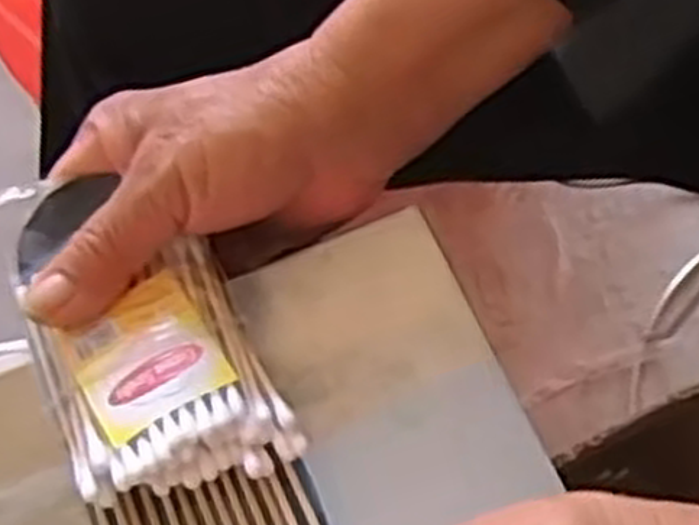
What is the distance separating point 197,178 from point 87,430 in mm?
76

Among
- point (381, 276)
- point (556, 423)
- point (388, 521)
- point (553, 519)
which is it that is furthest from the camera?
point (556, 423)

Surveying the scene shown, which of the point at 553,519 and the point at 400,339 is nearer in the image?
the point at 553,519

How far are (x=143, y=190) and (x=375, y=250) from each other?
0.244 ft

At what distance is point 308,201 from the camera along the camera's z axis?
1.136 feet

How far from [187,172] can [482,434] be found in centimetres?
11.3

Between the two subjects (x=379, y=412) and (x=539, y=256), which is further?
(x=539, y=256)

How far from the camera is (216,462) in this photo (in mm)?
316

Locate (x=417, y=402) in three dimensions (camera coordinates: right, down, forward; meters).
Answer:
(0.020, 0.041, 0.334)

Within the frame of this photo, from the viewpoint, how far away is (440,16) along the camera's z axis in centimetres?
32.0

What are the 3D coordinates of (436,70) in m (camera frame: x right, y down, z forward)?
(0.025, -0.056, 0.327)

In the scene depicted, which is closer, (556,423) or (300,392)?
(300,392)

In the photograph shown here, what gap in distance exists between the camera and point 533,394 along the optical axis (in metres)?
0.80

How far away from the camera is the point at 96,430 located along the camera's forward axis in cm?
31.7

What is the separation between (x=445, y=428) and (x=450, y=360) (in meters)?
0.02

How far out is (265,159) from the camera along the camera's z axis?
1.079 ft

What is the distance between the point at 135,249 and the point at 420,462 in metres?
0.10

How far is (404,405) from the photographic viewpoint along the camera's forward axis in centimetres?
33.4

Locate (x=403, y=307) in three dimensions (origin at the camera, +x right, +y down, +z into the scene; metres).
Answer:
(0.016, 0.014, 0.347)

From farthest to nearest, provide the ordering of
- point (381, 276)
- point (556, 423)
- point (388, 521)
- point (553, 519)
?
1. point (556, 423)
2. point (381, 276)
3. point (388, 521)
4. point (553, 519)

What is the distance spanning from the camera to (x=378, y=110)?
330 mm

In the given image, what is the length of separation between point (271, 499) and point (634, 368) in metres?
0.53

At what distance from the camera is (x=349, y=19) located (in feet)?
1.07
